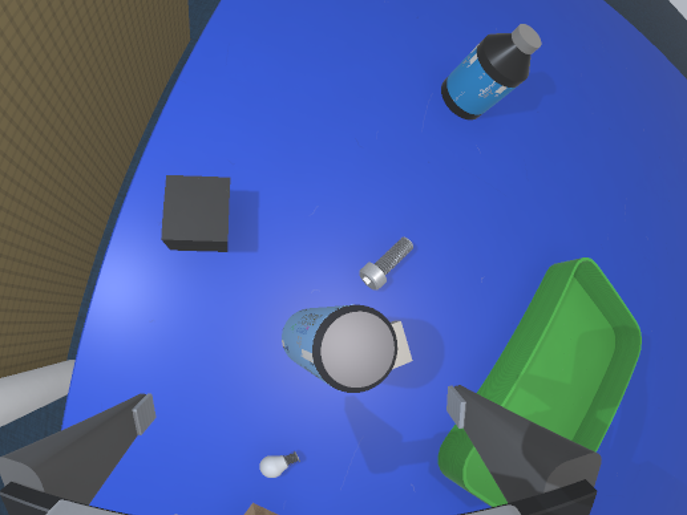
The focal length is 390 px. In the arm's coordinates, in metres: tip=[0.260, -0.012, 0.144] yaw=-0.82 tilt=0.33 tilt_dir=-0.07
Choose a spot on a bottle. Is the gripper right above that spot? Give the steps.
Bottle: pixel (490, 72)
Where the gripper would land: (252, 350)
Offset right in the image ~ 0.234 m
Offset up in the image ~ 0.256 m
Image right, in the arm's axes = (cos(yaw), sin(yaw)) = (cos(-0.82), sin(-0.82)) = (0.682, -0.731)
Image up, in the arm's axes = (-sin(yaw), cos(yaw)) = (0.731, 0.682)
Move = offset right * image right + offset up * image up = 0.234 * (0.682, -0.731) + 0.256 * (0.731, 0.682) = (0.347, 0.004) m
New position = tip + move = (0.260, -0.012) + (0.347, 0.004) = (0.607, -0.008) m
Length of the move = sqrt(0.347**2 + 0.004**2) = 0.347 m
Lined up (within 0.02 m)? 0.347 >= 0.02, so no
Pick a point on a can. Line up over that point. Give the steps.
Can: pixel (342, 345)
Where the gripper would land: (252, 350)
Offset right in the image ~ 0.042 m
Offset up in the image ~ 0.013 m
Image right, in the arm's axes = (cos(yaw), sin(yaw)) = (cos(-0.82), sin(-0.82)) = (0.682, -0.731)
Image up, in the arm's axes = (-sin(yaw), cos(yaw)) = (0.731, 0.682)
Move = offset right * image right + offset up * image up = 0.042 * (0.682, -0.731) + 0.013 * (0.731, 0.682) = (0.038, -0.022) m
New position = tip + move = (0.260, -0.012) + (0.038, -0.022) = (0.298, -0.034) m
Length of the move = sqrt(0.038**2 + (-0.022)**2) = 0.044 m
Lined up to begin with (within 0.02 m)? 0.044 >= 0.02, so no
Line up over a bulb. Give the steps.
Bulb: pixel (277, 463)
Where the gripper would land: (252, 350)
Offset right in the image ~ 0.013 m
Offset up in the image ~ -0.101 m
Image right, in the arm's axes = (cos(yaw), sin(yaw)) = (cos(-0.82), sin(-0.82)) = (0.682, -0.731)
Image up, in the arm's axes = (-sin(yaw), cos(yaw)) = (0.731, 0.682)
Move = offset right * image right + offset up * image up = 0.013 * (0.682, -0.731) + (-0.101) * (0.731, 0.682) = (-0.065, -0.078) m
New position = tip + move = (0.260, -0.012) + (-0.065, -0.078) = (0.195, -0.090) m
Length of the move = sqrt((-0.065)**2 + (-0.078)**2) = 0.102 m
Lined up to begin with (within 0.02 m)? 0.102 >= 0.02, so no
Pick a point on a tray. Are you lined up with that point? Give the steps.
Tray: pixel (560, 372)
Where the gripper would land: (252, 350)
Offset right in the image ~ 0.360 m
Offset up in the image ~ -0.071 m
Image right, in the arm's axes = (cos(yaw), sin(yaw)) = (cos(-0.82), sin(-0.82)) = (0.682, -0.731)
Image up, in the arm's axes = (-sin(yaw), cos(yaw)) = (0.731, 0.682)
Move = offset right * image right + offset up * image up = 0.360 * (0.682, -0.731) + (-0.071) * (0.731, 0.682) = (0.194, -0.312) m
New position = tip + move = (0.260, -0.012) + (0.194, -0.312) = (0.454, -0.324) m
Length of the move = sqrt(0.194**2 + (-0.312)**2) = 0.367 m
Lined up (within 0.02 m)? 0.367 >= 0.02, so no
